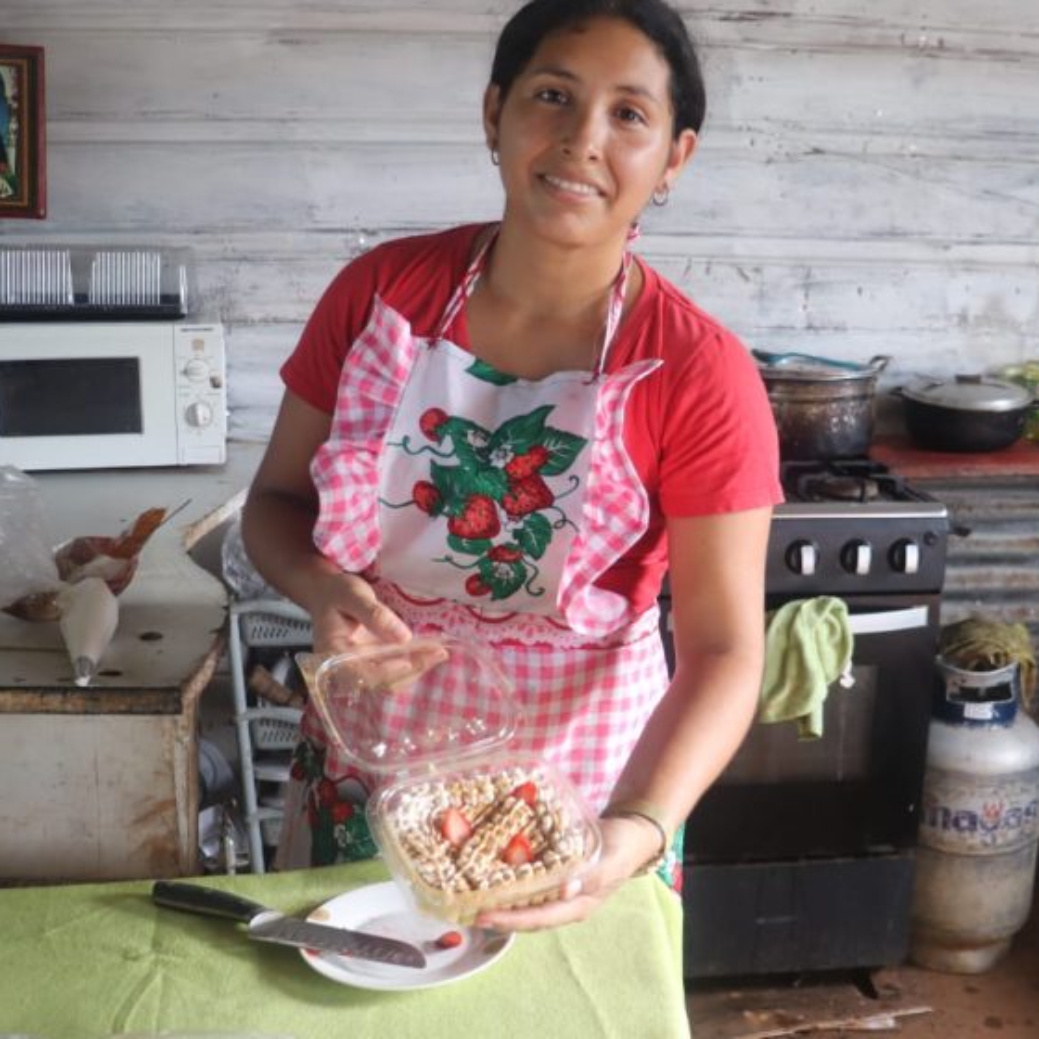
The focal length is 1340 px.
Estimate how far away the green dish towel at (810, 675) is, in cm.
265.4
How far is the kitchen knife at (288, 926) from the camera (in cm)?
108.6
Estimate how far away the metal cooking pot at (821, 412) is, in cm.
299.8
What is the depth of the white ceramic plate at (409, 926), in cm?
109.0
